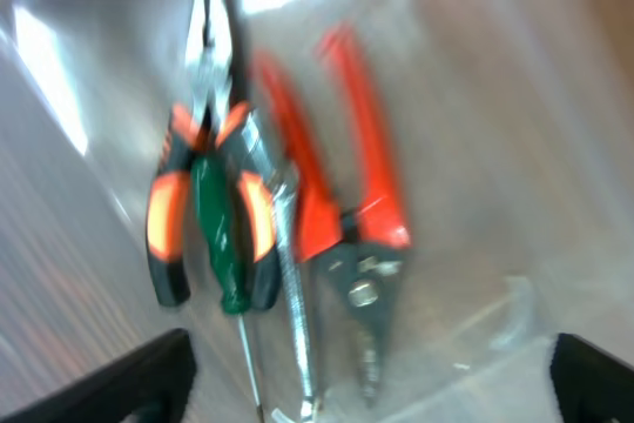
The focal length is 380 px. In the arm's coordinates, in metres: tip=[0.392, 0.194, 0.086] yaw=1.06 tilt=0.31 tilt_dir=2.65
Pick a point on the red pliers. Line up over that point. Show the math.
Red pliers: at (353, 242)
Going straight down, the gripper lands at: (373, 265)
Error right in the picture: about -0.009 m
Error up in the picture: about 0.011 m
Picture right, in the arm's axes = (cos(yaw), sin(yaw)) = (cos(1.06), sin(1.06)) = (0.489, 0.872)
Picture up, in the arm's axes = (-sin(yaw), cos(yaw)) = (-0.872, 0.489)
Move = error right * picture right + error up * picture up = -0.009 * (0.489, 0.872) + 0.011 * (-0.872, 0.489) = (-0.014, -0.002) m
Target = tip + move = (0.392, 0.194) + (-0.014, -0.002) = (0.378, 0.192) m
Length of the move = sqrt((-0.014)^2 + (-0.002)^2) = 0.014 m
Lined up before the move (within 0.02 m)? 0.014 < 0.02, so yes
